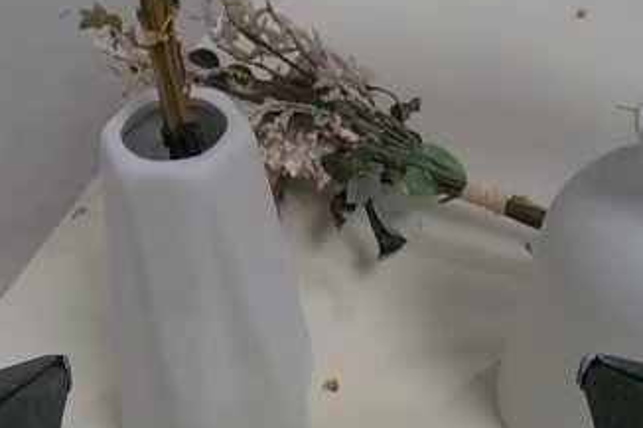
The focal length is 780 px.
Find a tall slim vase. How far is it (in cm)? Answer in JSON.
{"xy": [212, 336], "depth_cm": 23.0}
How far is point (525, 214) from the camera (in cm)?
33.6
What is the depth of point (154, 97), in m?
0.218
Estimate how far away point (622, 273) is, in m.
0.218
